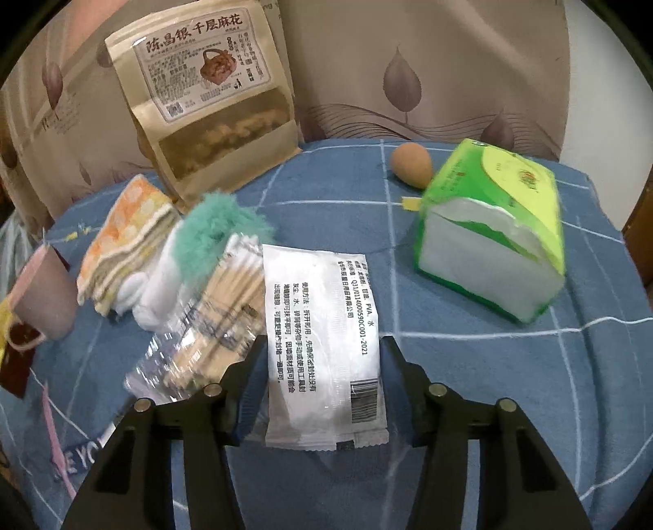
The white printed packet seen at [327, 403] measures 4.8 centimeters across.
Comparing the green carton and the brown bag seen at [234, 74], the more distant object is the brown bag.
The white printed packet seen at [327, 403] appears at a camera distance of 9.5 centimeters.
